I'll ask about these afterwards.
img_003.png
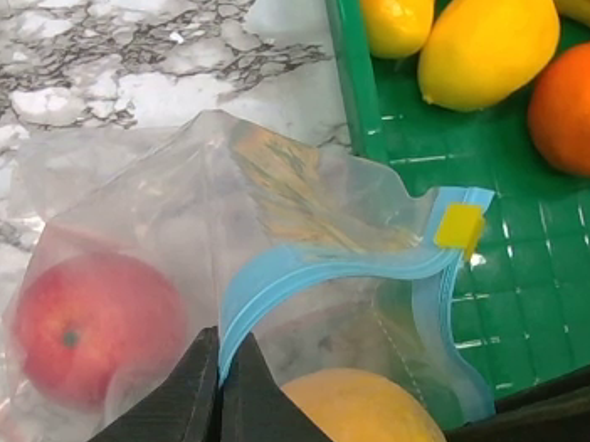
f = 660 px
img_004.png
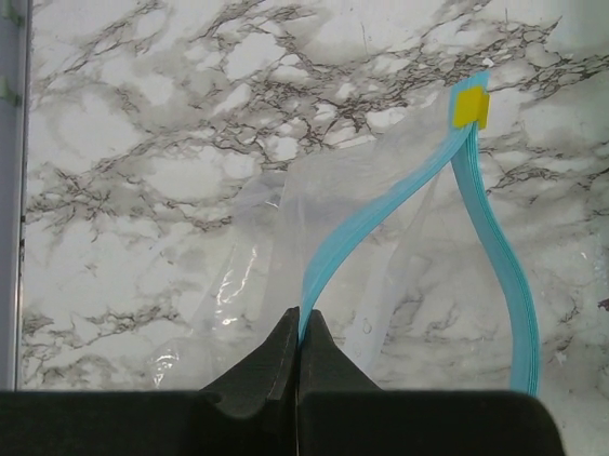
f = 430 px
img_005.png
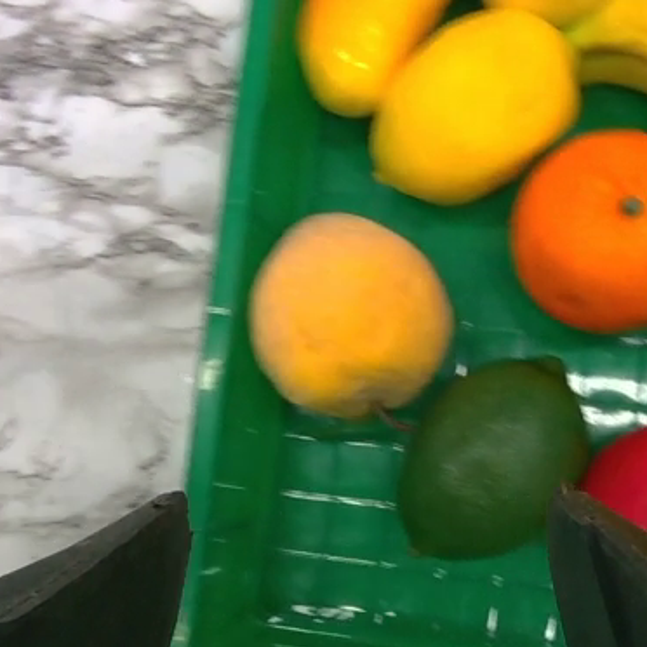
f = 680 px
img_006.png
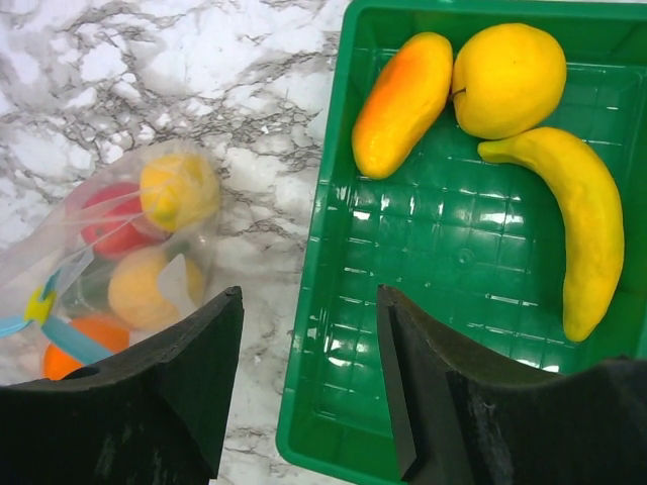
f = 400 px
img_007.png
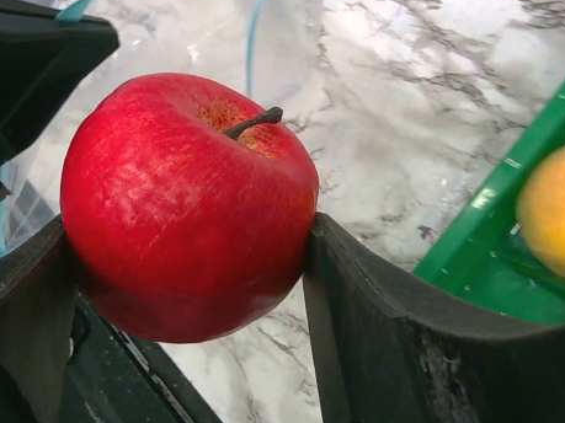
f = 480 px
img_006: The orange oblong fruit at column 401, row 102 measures 0.053m across.
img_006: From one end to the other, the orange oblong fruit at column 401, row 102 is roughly 0.117m.
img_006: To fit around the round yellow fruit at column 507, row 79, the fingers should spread 0.075m.
